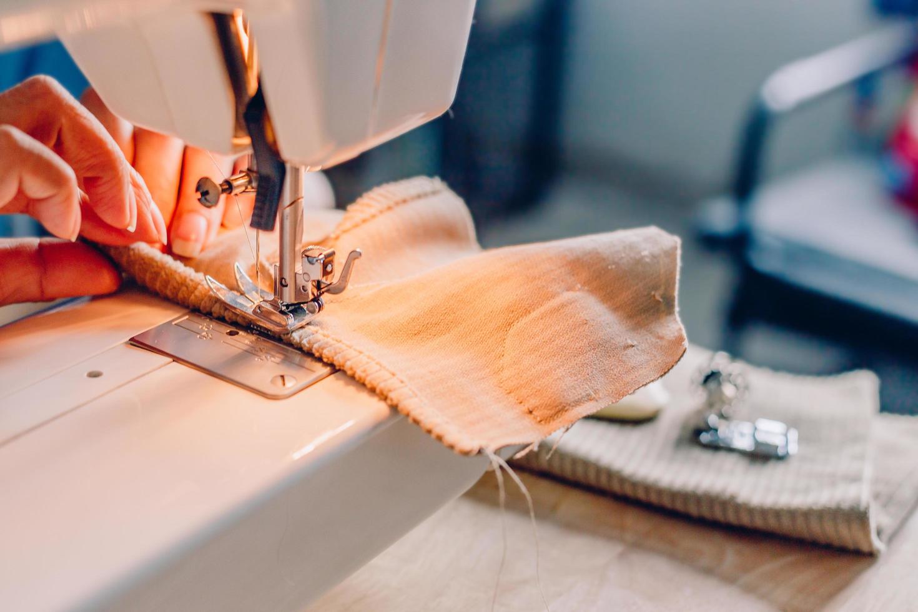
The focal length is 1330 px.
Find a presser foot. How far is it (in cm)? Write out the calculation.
Location: (278, 309)
Edge pixels: (228, 307), (359, 258)
Size in pixels = √((359 - 228)² + (307 - 258)²) = 140 px
True size ≈ 3.9 cm
Depth = focal length × true size / size in pixels = 1330 × 3.9 / 140 = 37.0 cm
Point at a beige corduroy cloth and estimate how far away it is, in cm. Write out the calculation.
Location: (470, 315)
Edge pixels: (107, 250), (681, 342)
Size in pixels = √((681 - 107)² + (342 - 250)²) = 581 px
True size ≈ 16.6 cm
Depth = focal length × true size / size in pixels = 1330 × 16.6 / 581 = 38.0 cm
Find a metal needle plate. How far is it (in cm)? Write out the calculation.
Location: (235, 355)
Edge pixels: (130, 338), (321, 379)
Size in pixels = √((321 - 130)² + (379 - 338)²) = 195 px
True size ≈ 5.4 cm
Depth = focal length × true size / size in pixels = 1330 × 5.4 / 195 = 36.8 cm
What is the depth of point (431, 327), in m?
0.376
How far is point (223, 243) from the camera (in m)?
0.410
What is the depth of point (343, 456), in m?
0.334
